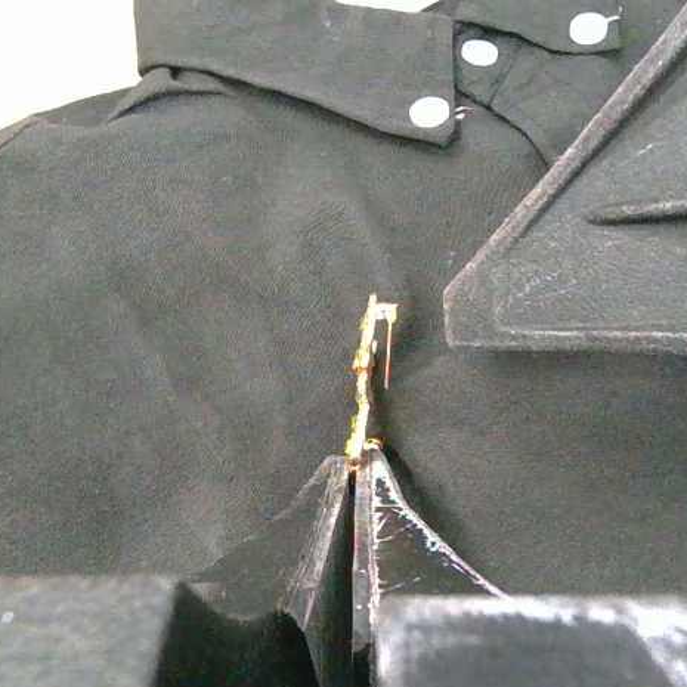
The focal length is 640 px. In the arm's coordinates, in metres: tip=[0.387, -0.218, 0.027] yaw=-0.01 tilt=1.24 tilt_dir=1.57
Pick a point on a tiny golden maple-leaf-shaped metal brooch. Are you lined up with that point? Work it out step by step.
Tiny golden maple-leaf-shaped metal brooch: pixel (370, 368)
Going straight down, the gripper lands at: (356, 470)
Offset right in the image: about 0.003 m
Offset up in the image: about 0.023 m
Image right, in the arm's axes = (cos(yaw), sin(yaw)) = (cos(-0.01), sin(-0.01)) = (1.000, -0.010)
Image up, in the arm's axes = (-sin(yaw), cos(yaw)) = (0.010, 1.000)
Move = offset right * image right + offset up * image up = 0.003 * (1.000, -0.010) + 0.023 * (0.010, 1.000) = (0.003, 0.023) m
Target = tip + move = (0.387, -0.218) + (0.003, 0.023) = (0.390, -0.195) m
Distance to move = sqrt(0.003^2 + 0.023^2) = 0.023 m
Lined up (within 0.02 m)? 0.023 >= 0.02, so no
